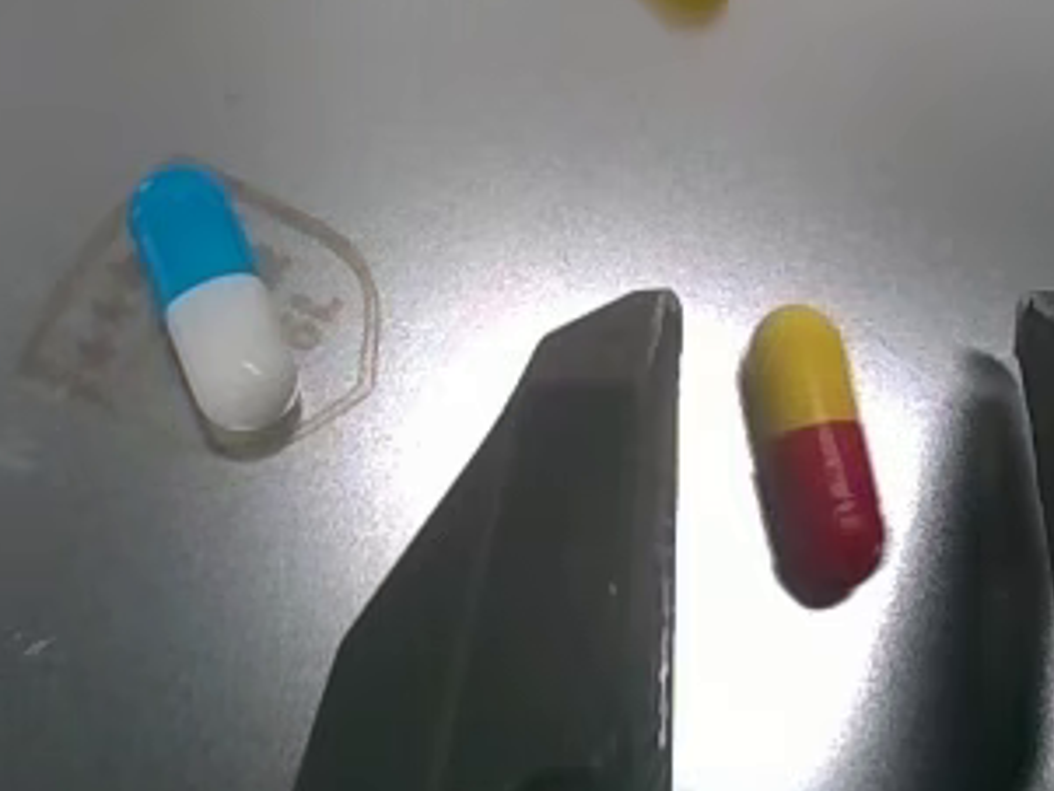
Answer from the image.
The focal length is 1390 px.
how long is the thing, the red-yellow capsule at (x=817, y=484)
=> 2.1cm
